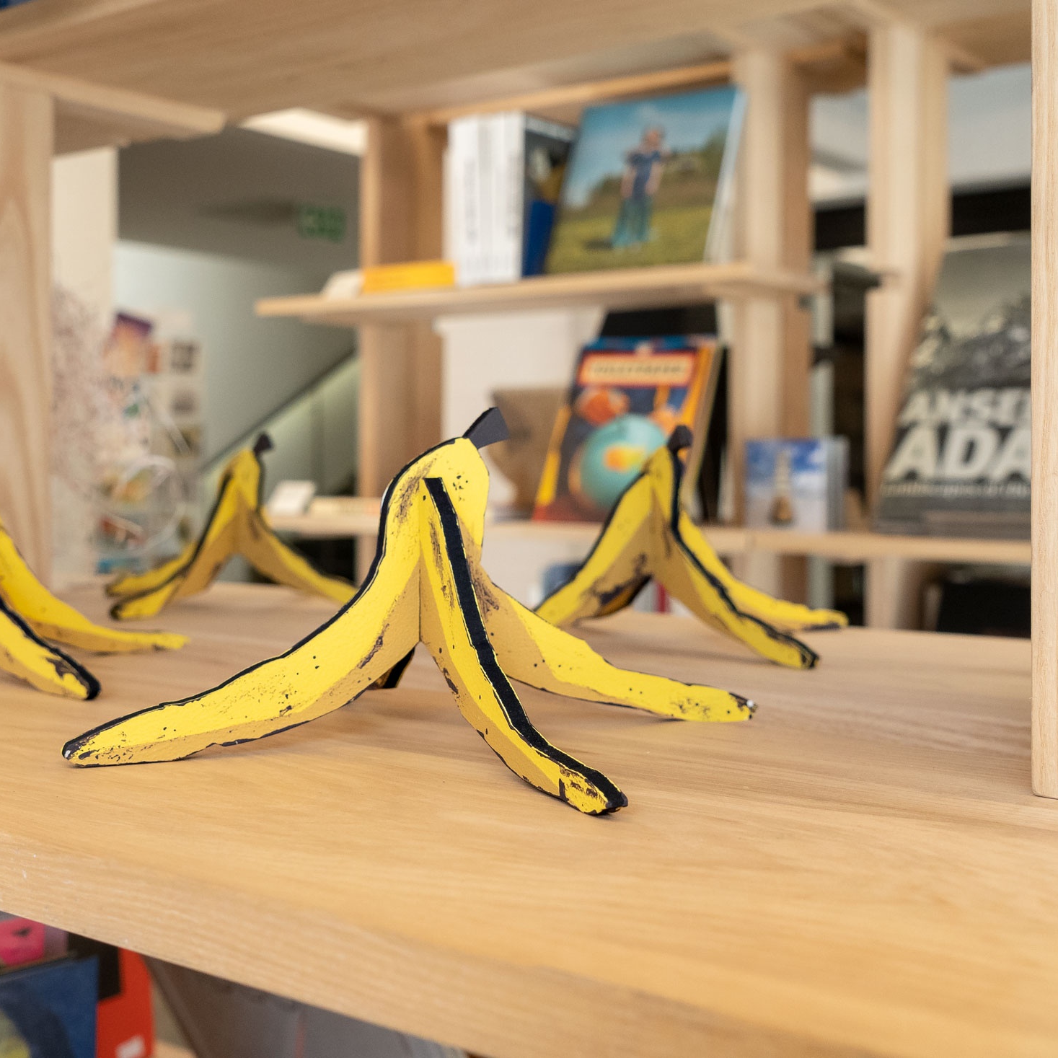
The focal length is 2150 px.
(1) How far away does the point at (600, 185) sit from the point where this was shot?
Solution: Approximately 2.65 m.
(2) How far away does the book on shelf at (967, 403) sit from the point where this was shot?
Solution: Approximately 2.34 m.
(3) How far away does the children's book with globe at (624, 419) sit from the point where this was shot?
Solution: Approximately 2.62 m.
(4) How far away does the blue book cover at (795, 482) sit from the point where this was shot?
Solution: Approximately 2.45 m.
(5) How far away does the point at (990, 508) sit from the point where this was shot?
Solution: Approximately 2.29 m.
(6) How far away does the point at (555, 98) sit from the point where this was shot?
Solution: Approximately 2.83 m.
